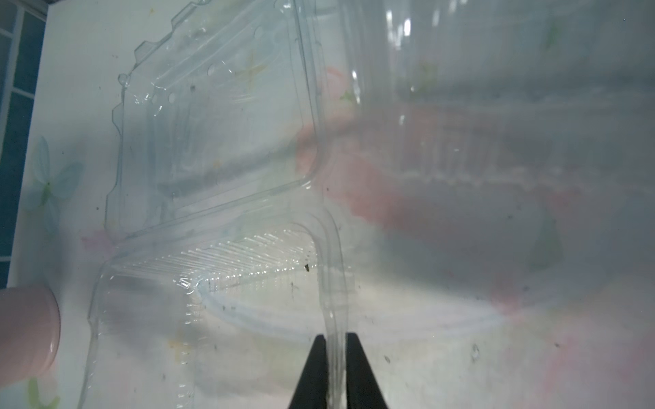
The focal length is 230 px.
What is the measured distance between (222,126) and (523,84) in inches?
7.98

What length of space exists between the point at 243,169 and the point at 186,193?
2.27 inches

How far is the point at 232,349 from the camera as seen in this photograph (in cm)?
17.2

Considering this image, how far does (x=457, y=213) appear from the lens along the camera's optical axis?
0.436 feet

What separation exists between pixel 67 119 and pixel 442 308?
0.424 metres

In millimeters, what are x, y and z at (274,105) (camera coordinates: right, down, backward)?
(-41, -74, -173)

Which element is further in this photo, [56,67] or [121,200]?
[56,67]

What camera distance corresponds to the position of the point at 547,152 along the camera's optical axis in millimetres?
122

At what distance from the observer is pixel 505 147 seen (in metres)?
0.128

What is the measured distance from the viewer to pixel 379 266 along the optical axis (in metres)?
0.144

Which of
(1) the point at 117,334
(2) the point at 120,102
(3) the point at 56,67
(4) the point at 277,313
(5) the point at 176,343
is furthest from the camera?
(3) the point at 56,67

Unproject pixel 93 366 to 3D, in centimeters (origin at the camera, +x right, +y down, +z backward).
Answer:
(-22.5, 13.8, -21.8)

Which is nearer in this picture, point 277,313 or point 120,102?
point 277,313

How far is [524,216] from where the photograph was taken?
123mm

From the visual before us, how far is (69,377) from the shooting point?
22.9 cm

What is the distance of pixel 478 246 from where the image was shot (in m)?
0.128

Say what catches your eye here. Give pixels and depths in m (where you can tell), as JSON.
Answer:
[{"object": "empty clear plastic clamshell box", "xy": [219, 148]}, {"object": "counter", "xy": [584, 372], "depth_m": 0.110}, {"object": "pink round cup", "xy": [25, 332]}]

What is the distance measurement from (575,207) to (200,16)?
0.302m
